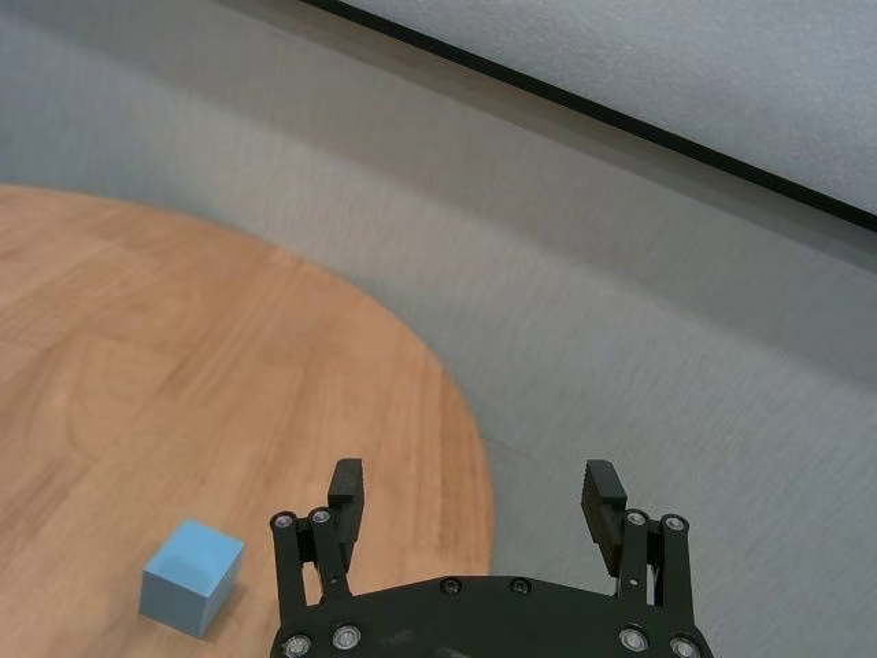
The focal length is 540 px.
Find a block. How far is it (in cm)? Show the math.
Pixel: (189, 576)
Edge pixels: (151, 559), (228, 593)
Apparent size = sqrt((228 - 151)**2 + (593 - 559)**2) = 84 px
Physical size ~ 3.7 cm
Distance = focal length * physical size / apparent size = 540 * 3.7 / 84 = 23.8 cm
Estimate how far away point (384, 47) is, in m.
0.488
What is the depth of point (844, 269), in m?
0.459
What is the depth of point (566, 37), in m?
0.431
